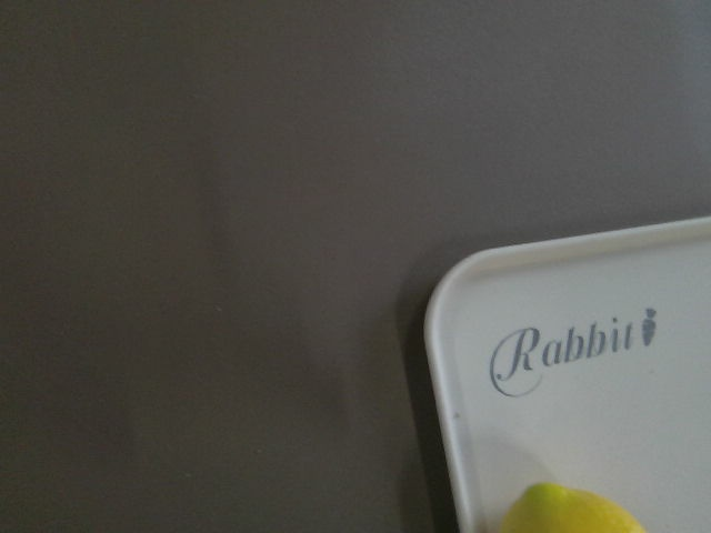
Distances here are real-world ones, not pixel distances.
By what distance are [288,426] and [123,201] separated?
0.117 m

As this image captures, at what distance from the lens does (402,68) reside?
0.794 feet

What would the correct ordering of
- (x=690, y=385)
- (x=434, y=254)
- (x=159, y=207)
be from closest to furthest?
(x=159, y=207), (x=434, y=254), (x=690, y=385)

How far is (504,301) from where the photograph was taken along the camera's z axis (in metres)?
0.243

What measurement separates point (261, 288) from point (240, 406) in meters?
0.051

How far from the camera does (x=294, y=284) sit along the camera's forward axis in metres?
0.226

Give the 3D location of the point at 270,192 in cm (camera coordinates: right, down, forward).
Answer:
(-3.7, -3.4, 22.5)

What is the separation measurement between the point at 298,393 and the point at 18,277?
0.121 metres

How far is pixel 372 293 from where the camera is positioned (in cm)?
23.3

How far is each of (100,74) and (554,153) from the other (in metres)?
0.210

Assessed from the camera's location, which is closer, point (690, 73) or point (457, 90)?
point (457, 90)

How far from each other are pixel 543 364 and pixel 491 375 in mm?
27

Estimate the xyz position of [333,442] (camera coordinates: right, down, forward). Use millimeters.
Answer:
(-10, 76, 226)

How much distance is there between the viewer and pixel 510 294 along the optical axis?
0.799ft

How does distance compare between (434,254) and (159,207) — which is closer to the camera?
(159,207)

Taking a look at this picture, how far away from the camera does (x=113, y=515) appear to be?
8.11 inches

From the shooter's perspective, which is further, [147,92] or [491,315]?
[491,315]

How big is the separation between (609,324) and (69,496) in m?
0.251

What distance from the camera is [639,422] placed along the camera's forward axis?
10.05 inches

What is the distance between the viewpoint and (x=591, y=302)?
0.829ft

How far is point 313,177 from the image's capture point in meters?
0.230

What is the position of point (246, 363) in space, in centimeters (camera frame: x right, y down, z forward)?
(-4.7, 4.0, 22.0)

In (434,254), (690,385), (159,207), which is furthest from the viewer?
(690,385)
